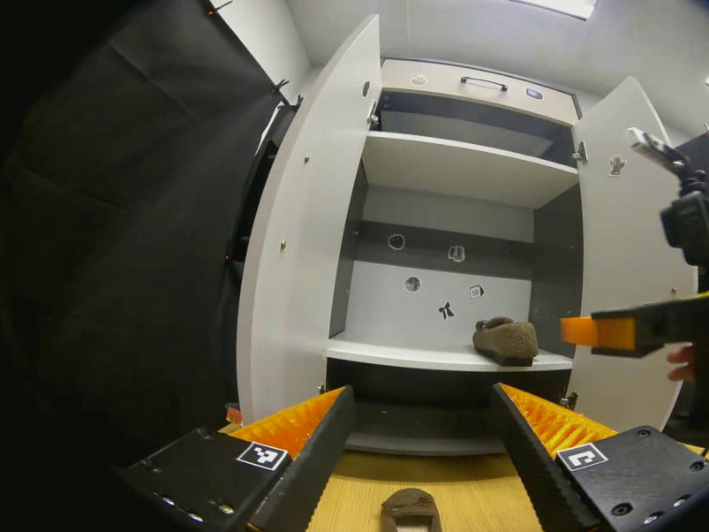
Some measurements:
Input: So how far away from us is the surface at (274, 348) in this picture in centimetres?
Output: 24.1 cm
Input: Next: the surface at (486, 351) or the surface at (551, 195), which is closer to the camera?
Output: the surface at (486, 351)
Input: Distance of the surface at (612, 249) relative to the surface at (551, 195) in centimetres?
Output: 28.5 cm
Input: camera to the surface at (498, 262) distance pls
Use centimetres.
Output: 65.9 cm
Input: I'm checking: the surface at (663, 204) further than 11 cm from the camera? (yes/no)
Output: yes
Input: Estimate the real-world distance between the surface at (663, 204) and the surface at (486, 351). Use centimetres.
Output: 40.6 cm
Input: What's the range from the camera to the surface at (561, 129) in centimetres?
Output: 44.9 cm
Input: From where this photo was taken, how far away is the surface at (612, 249) in centimetres?
Output: 31.0 cm
